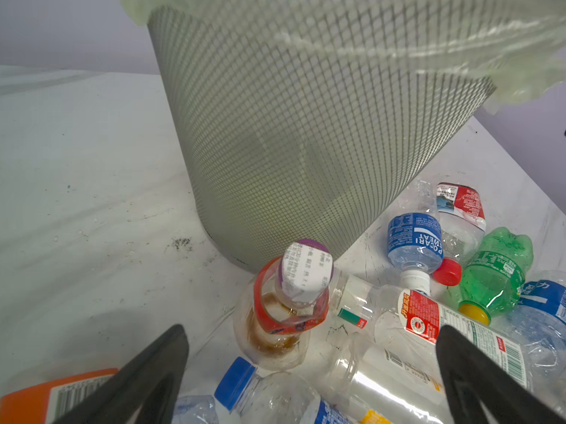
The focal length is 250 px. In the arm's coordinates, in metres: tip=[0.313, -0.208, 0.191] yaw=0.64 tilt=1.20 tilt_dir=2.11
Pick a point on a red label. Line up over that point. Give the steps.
Red label: at (297, 326)
Going straight down, the gripper lands at: (270, 386)
Error right in the picture ~ 0.008 m
Error up in the picture ~ 0.026 m
Picture right, in the arm's axes = (cos(yaw), sin(yaw)) = (cos(0.64), sin(0.64)) = (0.802, 0.597)
Picture up, in the arm's axes = (-sin(yaw), cos(yaw)) = (-0.597, 0.802)
Move = error right * picture right + error up * picture up = 0.008 * (0.802, 0.597) + 0.026 * (-0.597, 0.802) = (-0.009, 0.026) m
New position = tip + move = (0.313, -0.208) + (-0.009, 0.026) = (0.304, -0.182) m
Distance to move = sqrt((-0.009)**2 + 0.026**2) = 0.028 m
Lined up to begin with (within 0.02 m)? 0.028 >= 0.02, so no
